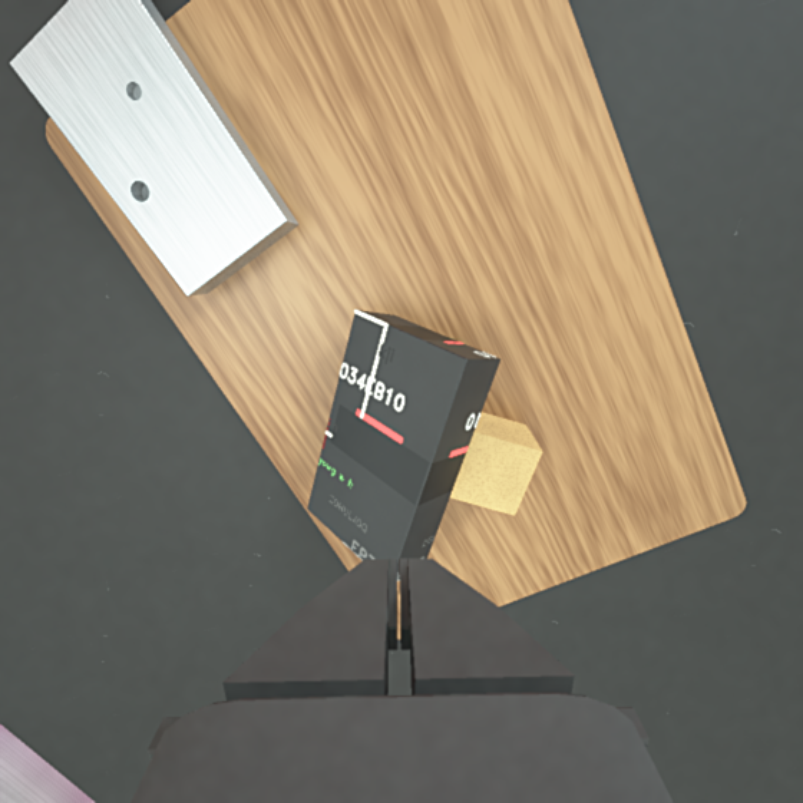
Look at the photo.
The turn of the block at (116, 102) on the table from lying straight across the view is 57°.
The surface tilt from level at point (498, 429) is 90°.
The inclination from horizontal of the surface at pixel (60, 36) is 0°.
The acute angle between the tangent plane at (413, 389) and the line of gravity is 52°.
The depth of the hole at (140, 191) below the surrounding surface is 1 cm.
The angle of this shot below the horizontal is 71°.
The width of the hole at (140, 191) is 1 cm.
